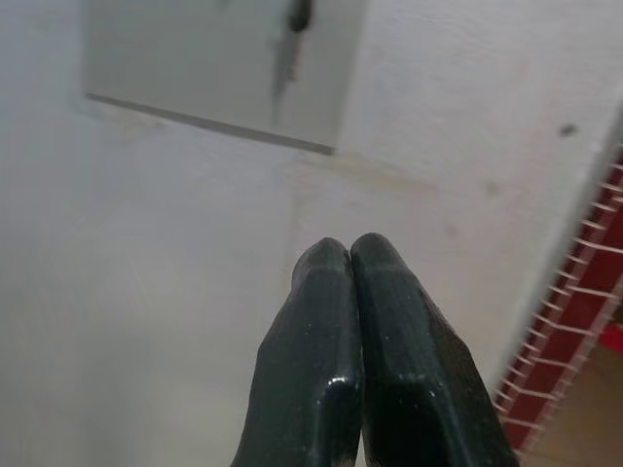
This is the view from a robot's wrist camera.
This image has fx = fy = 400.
Q: Straight-line distance, the key at column 295, row 21 to pixel column 610, row 275? (in inches) Answer in a sentence.
A: In the real scene, the key at column 295, row 21 and pixel column 610, row 275 are separated by 16.4 in, point to point.
Q: Is pixel column 330, row 69 nearer than 7 in to the camera or not?
A: no
Q: What distance separates the key at column 295, row 21 from the camera? (in inches) Answer in a sentence.
A: In camera coordinates, the key at column 295, row 21 has a depth of 15.0 in.
Q: Which is farther out, pixel column 476, row 144 or pixel column 522, row 436? Answer in a sentence.
A: Given pixel column 476, row 144 and pixel column 522, row 436, the farther one from the lens is pixel column 522, row 436.
Q: How far back from the lens is pixel column 617, row 175? (in inches) Answer in a sentence.
A: Relative to the camera, pixel column 617, row 175 sits at a depth of 15.6 in.
Q: does pixel column 614, row 181 exceed 12 in in distance from the camera
A: yes
Q: How far off is pixel column 364, row 146 from whoever took this picture? (in inches) Answer in a sentence.
A: The distance from the camera to pixel column 364, row 146 is 16.6 in.
Q: how far away is pixel column 610, row 275 from the camera in this shot
(in inches) Tell me briefly.
A: The depth of pixel column 610, row 275 is 16.2 in.
